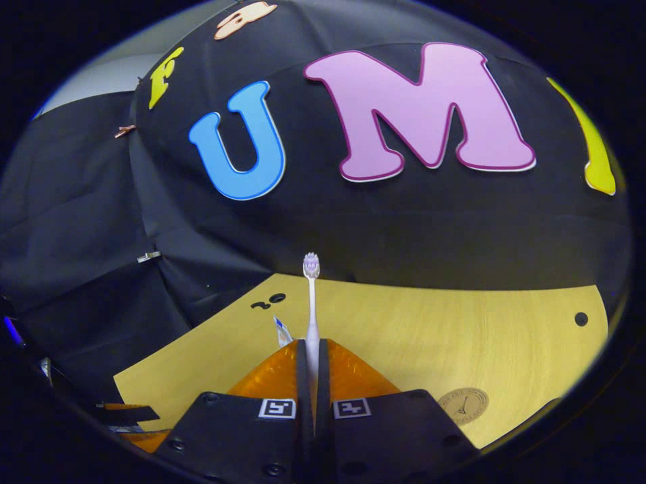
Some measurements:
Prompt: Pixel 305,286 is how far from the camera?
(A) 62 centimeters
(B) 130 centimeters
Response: A

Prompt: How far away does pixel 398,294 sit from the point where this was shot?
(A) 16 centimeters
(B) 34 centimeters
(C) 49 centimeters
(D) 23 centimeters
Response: C

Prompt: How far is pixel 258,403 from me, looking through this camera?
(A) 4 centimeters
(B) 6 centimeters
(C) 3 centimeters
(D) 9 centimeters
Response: B

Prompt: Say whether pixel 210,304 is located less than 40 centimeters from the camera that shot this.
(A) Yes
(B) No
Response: B

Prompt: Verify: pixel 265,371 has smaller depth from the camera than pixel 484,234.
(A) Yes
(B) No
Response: A

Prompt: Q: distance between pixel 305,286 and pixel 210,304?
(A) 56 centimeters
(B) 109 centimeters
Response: A

